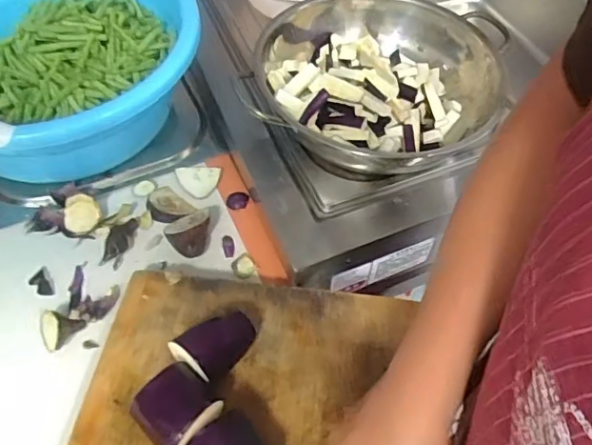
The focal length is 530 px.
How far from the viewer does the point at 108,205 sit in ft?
2.325

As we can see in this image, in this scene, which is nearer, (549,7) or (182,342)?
(182,342)

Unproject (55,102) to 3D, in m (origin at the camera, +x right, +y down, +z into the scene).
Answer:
(-0.309, -0.160, 0.699)

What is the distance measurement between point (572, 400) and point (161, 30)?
2.293 ft

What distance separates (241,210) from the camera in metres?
0.709

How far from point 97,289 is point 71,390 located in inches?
4.13

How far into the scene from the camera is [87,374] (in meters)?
0.594

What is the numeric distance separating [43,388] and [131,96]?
0.310m

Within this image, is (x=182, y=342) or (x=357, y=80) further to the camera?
(x=357, y=80)

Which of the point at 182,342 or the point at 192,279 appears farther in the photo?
the point at 192,279

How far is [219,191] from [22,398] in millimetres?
306

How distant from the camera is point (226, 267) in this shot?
662mm

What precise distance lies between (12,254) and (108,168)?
149mm

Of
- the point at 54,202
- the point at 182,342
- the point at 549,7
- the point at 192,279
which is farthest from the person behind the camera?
the point at 549,7

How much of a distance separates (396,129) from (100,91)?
0.390m

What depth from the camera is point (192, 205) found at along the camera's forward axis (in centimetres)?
71.1

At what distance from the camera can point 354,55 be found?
724mm

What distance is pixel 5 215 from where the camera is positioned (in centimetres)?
69.5

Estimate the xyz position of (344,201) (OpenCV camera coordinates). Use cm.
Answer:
(6.0, -2.9, 65.3)

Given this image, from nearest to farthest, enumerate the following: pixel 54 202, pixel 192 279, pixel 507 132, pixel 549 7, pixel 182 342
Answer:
pixel 507 132 < pixel 182 342 < pixel 192 279 < pixel 54 202 < pixel 549 7

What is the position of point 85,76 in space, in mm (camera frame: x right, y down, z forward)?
(-284, -201, 722)

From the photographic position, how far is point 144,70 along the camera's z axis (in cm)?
70.2

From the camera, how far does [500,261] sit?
340 mm
